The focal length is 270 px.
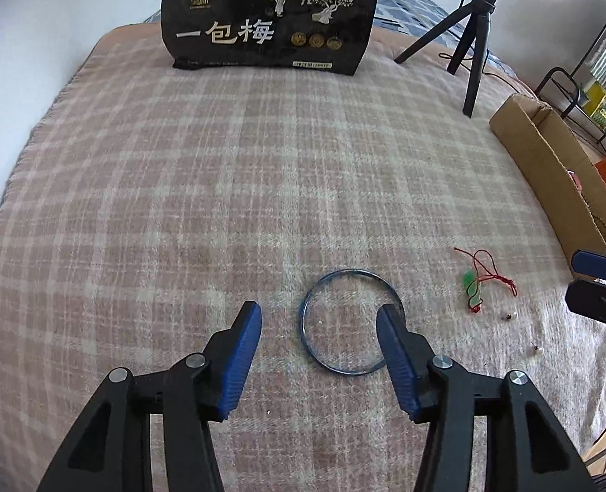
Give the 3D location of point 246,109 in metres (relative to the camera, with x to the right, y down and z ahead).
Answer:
(-0.054, -0.129, 0.231)

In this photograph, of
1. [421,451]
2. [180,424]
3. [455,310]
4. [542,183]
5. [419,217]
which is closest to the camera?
[180,424]

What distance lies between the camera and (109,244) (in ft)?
0.53

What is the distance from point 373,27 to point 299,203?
0.44 metres

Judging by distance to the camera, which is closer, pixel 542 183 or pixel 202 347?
pixel 202 347

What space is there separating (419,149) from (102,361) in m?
0.32

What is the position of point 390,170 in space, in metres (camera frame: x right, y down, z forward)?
(0.075, -0.065, 0.220)

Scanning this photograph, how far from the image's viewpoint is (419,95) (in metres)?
0.29

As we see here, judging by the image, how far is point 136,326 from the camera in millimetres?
145

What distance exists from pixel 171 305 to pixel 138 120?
18.8 cm

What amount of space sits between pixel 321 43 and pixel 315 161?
15.7 cm

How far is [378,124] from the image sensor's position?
0.24 meters

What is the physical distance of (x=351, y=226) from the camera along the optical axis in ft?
0.63

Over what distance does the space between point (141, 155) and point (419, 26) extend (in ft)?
2.45

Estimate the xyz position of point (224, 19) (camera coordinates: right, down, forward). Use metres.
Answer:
(-0.089, -0.241, 0.208)

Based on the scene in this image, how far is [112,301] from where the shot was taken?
0.487 ft

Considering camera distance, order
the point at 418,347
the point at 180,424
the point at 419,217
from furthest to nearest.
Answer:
1. the point at 419,217
2. the point at 418,347
3. the point at 180,424

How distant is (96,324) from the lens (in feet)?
0.46

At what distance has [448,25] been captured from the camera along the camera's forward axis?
23.9 centimetres

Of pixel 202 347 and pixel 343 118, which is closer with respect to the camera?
pixel 202 347

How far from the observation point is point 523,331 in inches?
6.79

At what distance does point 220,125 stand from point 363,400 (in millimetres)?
242
